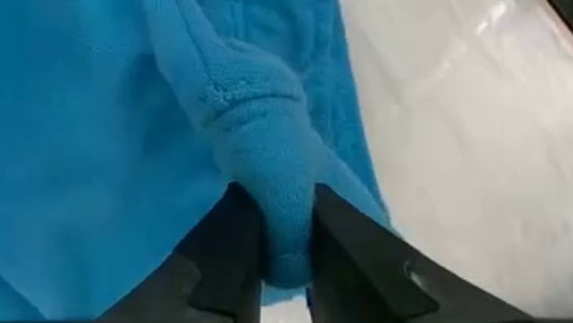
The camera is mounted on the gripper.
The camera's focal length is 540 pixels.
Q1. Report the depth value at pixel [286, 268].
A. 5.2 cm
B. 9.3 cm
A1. B

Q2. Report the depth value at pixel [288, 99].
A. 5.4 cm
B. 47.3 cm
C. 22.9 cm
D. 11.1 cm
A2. D

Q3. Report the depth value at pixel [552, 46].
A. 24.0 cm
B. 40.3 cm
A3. A

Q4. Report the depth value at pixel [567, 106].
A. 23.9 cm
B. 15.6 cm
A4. A

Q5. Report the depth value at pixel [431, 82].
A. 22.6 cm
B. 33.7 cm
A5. A

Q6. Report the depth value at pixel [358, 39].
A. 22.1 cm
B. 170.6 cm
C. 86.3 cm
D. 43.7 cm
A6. A

